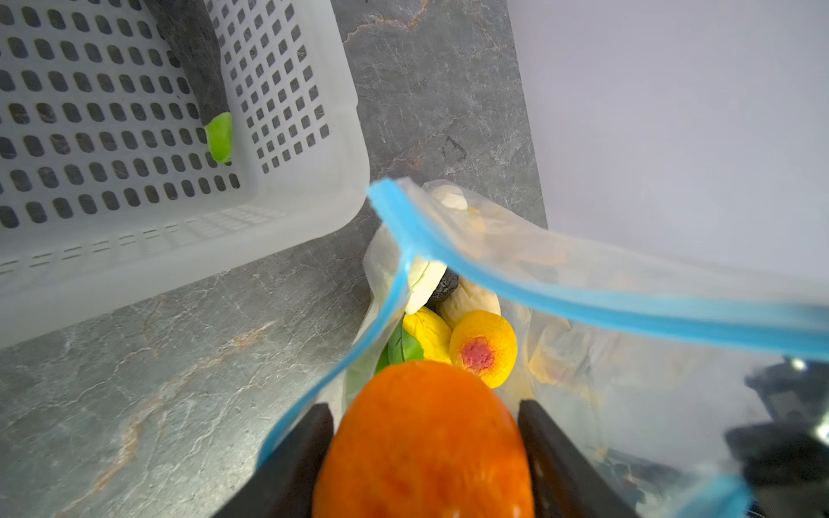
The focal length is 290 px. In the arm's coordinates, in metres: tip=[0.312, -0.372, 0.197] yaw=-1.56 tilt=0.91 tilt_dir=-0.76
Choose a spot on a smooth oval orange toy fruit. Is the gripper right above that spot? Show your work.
Smooth oval orange toy fruit: pixel (426, 448)
Going straight down, the gripper lands at: (416, 424)
Offset right in the picture ~ -0.019 m (measured in the arm's xy plane; from this camera angle, the point appears right of the landing spot)
Offset up in the picture ~ 0.006 m (measured in the arm's xy plane; from this camera angle, the point appears below the landing spot)
Picture right, in the arm's axes = (cos(yaw), sin(yaw)) = (cos(-1.56), sin(-1.56)) = (0.011, -1.000)
Picture up, in the arm's axes = (-sin(yaw), cos(yaw)) = (1.000, 0.011)
Move = offset right * picture right + offset up * picture up = -0.019 * (0.011, -1.000) + 0.006 * (1.000, 0.011) = (0.006, 0.019) m
Target = tip + move = (0.312, -0.372) + (0.006, 0.019) = (0.318, -0.353) m
Length of the move = sqrt(0.006**2 + 0.019**2) = 0.01992 m
Lined up (within 0.02 m)? 0.01992 < 0.02, so yes
